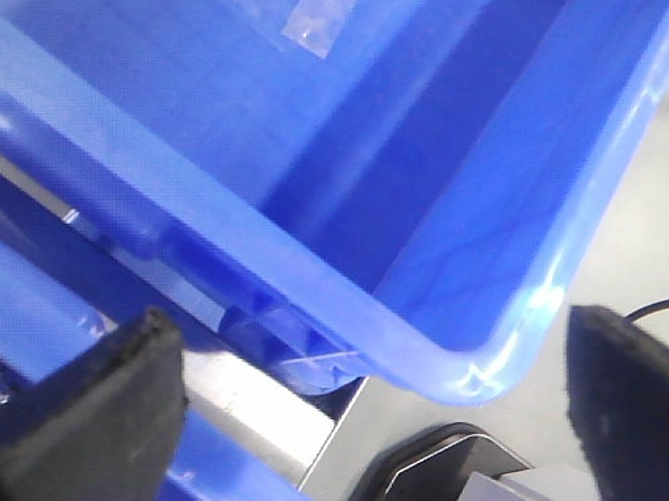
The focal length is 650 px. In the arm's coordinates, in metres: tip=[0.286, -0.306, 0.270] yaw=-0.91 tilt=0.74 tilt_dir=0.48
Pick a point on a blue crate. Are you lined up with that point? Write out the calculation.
Blue crate: pixel (366, 124)
Where the gripper would land if lowered vertically: (283, 429)
Offset right in the image ~ 0.038 m
Offset up in the image ~ 0.174 m
Image right, in the arm's axes = (cos(yaw), sin(yaw)) = (cos(-0.91), sin(-0.91)) = (0.614, -0.790)
Image up, in the arm's axes = (-sin(yaw), cos(yaw)) = (0.790, 0.614)
Move = offset right * image right + offset up * image up = 0.038 * (0.614, -0.790) + 0.174 * (0.790, 0.614) = (0.161, 0.077) m
Goal = tip + move = (0.286, -0.306) + (0.161, 0.077) = (0.447, -0.229) m
Distance to move = sqrt(0.161**2 + 0.077**2) = 0.178 m
Lined up (within 0.02 m)? 0.178 >= 0.02, so no
